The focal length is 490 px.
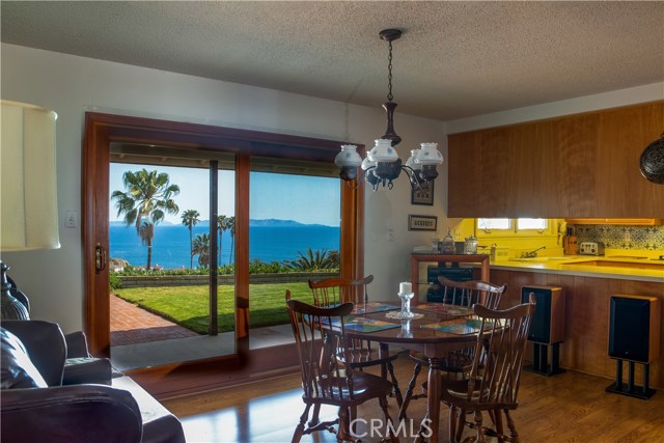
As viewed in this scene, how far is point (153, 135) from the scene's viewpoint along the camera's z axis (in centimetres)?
365

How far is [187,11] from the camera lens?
2639 millimetres

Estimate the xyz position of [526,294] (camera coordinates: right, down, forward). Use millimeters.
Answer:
(1773, 662, 4492)

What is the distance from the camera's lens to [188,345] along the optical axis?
13.8ft

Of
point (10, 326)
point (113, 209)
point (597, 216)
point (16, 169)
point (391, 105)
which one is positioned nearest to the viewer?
point (16, 169)

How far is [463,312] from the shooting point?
3133mm

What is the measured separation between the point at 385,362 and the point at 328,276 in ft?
5.80

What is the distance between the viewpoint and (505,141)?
505 cm

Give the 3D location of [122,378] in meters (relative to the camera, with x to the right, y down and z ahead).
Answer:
(-1.04, 0.78, 2.46)

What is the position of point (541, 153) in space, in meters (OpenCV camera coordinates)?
(2.02, -0.66, 4.77)

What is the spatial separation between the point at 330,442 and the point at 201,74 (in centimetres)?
275

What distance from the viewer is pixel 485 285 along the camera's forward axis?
3438 mm

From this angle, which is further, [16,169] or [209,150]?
[209,150]

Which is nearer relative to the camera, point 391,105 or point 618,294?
point 391,105

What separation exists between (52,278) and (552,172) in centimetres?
428

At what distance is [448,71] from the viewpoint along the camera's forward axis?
3.67m

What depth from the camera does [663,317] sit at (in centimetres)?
391

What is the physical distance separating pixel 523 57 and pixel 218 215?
2.57m

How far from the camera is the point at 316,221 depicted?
4.69 m

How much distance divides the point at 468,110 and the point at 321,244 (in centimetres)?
200

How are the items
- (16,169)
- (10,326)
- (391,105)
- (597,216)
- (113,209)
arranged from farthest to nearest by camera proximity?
(597,216) → (113,209) → (391,105) → (10,326) → (16,169)

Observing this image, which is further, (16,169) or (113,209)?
(113,209)

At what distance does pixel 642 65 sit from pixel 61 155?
4089 millimetres
